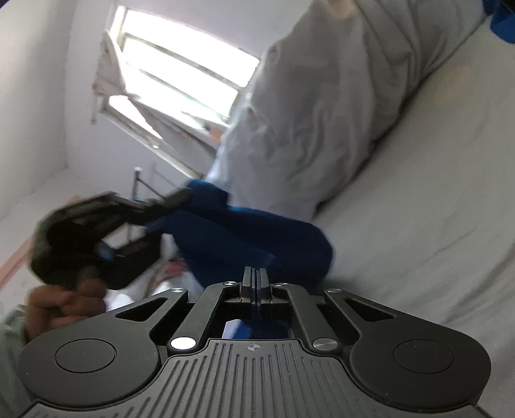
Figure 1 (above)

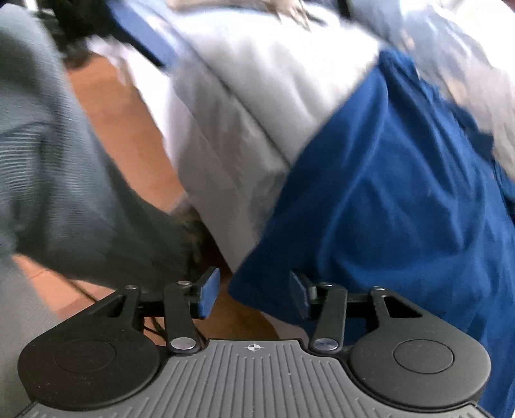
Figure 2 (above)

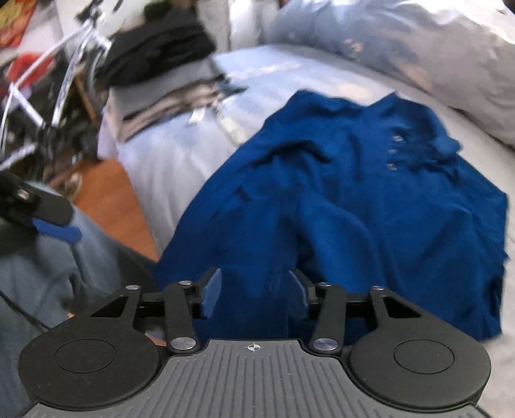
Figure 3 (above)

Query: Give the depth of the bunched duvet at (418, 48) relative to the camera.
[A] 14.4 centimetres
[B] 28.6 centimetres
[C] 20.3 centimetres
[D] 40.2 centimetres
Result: [D]
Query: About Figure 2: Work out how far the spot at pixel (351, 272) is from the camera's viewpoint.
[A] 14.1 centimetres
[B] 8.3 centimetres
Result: [A]
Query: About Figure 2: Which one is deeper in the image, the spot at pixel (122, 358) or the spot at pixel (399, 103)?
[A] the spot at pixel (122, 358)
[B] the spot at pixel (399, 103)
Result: [B]
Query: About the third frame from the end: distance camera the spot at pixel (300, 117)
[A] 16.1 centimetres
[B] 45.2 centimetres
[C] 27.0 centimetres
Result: [B]
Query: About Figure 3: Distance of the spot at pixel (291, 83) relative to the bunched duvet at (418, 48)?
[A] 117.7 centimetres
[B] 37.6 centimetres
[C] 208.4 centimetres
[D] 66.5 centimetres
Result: [B]
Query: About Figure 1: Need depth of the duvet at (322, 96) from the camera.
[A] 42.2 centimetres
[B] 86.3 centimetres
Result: [A]
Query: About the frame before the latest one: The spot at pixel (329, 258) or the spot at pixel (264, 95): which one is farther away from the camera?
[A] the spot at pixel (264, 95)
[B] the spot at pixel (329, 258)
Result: [A]
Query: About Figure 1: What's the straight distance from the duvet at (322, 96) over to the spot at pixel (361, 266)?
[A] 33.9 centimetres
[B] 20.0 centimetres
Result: [A]
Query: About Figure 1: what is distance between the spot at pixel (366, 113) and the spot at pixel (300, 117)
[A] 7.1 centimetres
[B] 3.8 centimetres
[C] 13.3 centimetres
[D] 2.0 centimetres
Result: [C]
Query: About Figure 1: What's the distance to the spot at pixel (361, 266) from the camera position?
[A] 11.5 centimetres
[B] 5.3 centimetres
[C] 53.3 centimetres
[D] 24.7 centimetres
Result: [D]
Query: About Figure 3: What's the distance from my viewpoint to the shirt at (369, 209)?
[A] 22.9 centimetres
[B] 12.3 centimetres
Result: [A]
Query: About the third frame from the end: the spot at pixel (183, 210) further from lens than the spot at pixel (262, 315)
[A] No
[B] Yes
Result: [B]
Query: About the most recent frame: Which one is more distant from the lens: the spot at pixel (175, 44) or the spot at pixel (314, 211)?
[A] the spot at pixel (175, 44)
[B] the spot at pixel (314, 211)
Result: [A]
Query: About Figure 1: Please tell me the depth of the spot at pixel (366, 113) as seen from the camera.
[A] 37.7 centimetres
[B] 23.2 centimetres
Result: [A]
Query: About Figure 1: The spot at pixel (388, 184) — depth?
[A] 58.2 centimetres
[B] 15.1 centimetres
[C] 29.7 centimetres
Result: [C]
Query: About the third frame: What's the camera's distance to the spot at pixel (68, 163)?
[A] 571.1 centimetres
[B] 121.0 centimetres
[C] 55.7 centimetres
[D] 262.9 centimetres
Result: [B]
